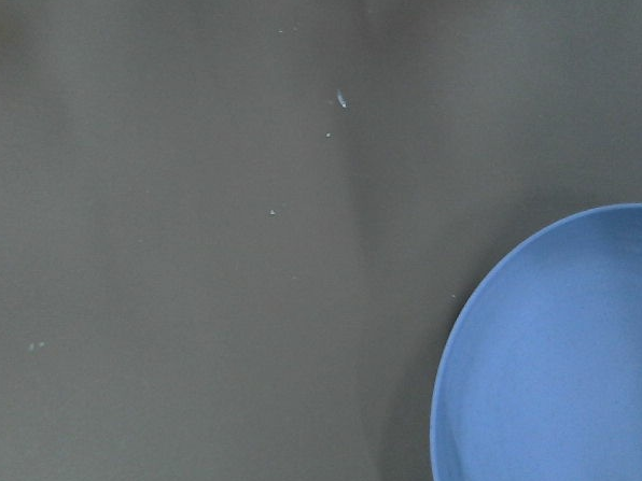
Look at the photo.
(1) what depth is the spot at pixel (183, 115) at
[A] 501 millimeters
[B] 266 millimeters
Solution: B
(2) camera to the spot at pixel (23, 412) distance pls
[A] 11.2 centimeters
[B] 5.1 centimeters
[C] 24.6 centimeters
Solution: C
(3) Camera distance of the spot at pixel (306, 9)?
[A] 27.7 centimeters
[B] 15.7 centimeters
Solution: A
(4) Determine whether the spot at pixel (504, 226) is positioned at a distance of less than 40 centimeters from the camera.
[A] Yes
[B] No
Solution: A
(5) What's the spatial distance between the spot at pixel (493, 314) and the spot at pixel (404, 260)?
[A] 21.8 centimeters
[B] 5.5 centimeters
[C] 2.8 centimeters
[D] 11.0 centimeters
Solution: B
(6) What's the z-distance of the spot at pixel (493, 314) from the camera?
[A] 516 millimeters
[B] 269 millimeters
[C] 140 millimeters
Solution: B
